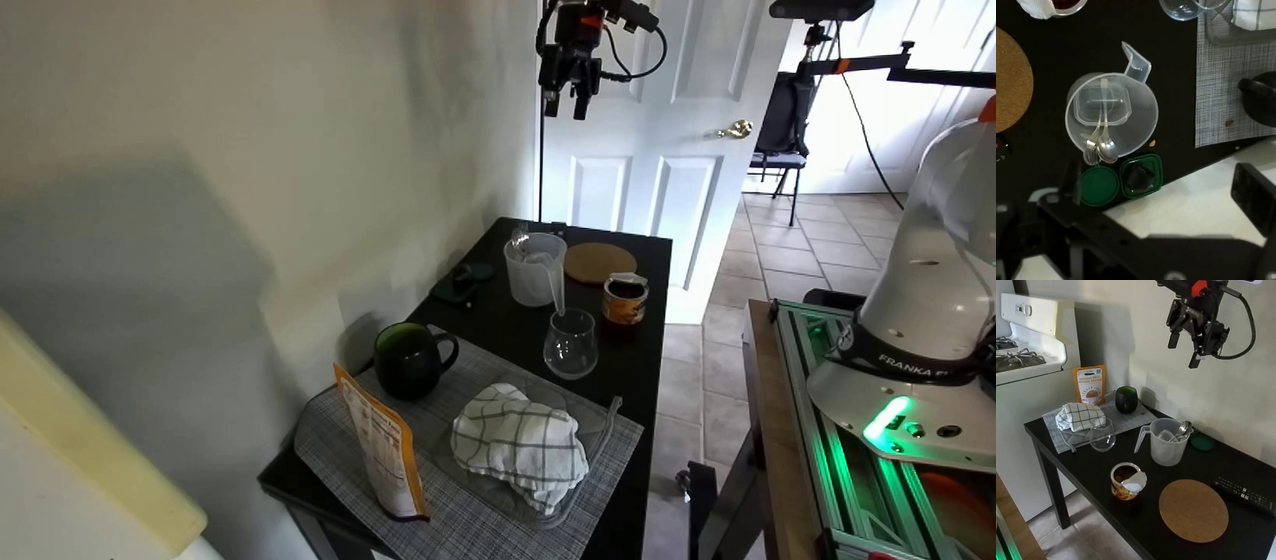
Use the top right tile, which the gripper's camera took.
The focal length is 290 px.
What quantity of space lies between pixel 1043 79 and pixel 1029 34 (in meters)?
0.073

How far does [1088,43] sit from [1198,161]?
0.338 metres

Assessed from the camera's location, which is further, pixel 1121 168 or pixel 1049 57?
pixel 1121 168

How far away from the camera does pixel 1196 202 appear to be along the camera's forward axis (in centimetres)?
56.7

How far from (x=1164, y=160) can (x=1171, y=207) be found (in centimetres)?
9.6

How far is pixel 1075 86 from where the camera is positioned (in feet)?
1.355

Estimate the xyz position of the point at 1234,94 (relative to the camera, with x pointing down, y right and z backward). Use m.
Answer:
(-0.091, 0.196, -0.605)

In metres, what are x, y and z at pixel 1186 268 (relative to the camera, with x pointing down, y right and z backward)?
(0.034, 0.013, -0.076)

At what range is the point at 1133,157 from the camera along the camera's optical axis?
0.572 meters

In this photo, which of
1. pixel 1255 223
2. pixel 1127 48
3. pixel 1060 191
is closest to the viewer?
pixel 1060 191

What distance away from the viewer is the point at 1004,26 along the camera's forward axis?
1.371ft

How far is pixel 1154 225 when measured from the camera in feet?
1.766

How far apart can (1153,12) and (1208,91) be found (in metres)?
0.187

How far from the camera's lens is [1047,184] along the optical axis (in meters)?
0.526

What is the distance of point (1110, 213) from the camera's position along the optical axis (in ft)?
1.913

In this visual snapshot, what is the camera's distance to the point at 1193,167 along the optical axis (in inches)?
24.86

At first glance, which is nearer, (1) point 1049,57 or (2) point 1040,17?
(2) point 1040,17

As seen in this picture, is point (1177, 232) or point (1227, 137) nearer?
point (1177, 232)

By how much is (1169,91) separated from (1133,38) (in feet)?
0.395

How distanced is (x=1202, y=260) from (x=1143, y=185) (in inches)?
17.85

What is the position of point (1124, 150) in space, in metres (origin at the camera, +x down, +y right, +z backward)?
(0.015, -0.018, -0.428)

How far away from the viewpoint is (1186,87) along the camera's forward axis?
0.562 m

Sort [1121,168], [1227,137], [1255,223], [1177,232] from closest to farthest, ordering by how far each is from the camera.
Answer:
1. [1255,223]
2. [1177,232]
3. [1121,168]
4. [1227,137]
